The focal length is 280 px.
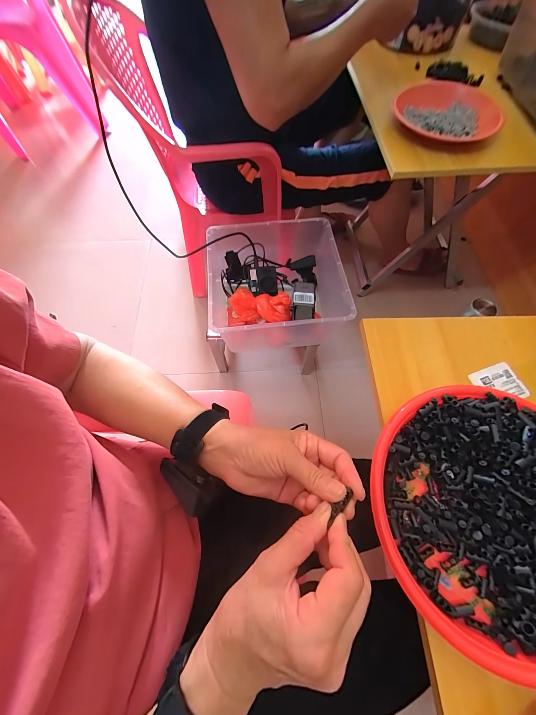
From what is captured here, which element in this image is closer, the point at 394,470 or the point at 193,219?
the point at 394,470

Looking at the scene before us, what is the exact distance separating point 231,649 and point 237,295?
23.06 inches

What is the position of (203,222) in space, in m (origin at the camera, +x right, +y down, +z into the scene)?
(-0.177, -0.367, 0.774)

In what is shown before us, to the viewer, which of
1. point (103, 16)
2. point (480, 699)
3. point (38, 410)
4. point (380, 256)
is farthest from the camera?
point (380, 256)

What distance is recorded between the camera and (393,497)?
11.34 inches

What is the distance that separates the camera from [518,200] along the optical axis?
91.6 centimetres

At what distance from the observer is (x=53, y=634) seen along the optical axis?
0.563 feet

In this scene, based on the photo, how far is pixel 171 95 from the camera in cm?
51.1

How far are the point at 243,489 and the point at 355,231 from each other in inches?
46.48

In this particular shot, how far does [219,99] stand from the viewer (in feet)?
1.399

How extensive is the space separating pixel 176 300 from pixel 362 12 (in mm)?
941

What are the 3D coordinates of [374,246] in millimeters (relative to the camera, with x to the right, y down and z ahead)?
(412, -429, 1104)

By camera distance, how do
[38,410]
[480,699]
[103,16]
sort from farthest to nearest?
1. [103,16]
2. [480,699]
3. [38,410]

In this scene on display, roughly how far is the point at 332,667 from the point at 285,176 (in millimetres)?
786

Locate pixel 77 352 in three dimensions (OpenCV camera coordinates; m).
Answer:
(-0.204, -0.006, 0.305)

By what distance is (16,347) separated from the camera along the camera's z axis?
0.226m

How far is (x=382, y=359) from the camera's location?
0.415 m

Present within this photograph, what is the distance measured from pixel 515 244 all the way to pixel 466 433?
3.340 feet

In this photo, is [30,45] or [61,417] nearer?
[61,417]

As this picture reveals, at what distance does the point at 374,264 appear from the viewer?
3.611 feet

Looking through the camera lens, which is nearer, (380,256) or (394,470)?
(394,470)

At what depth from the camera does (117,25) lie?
1.860 feet

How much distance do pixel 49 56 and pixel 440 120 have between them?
1.556 meters
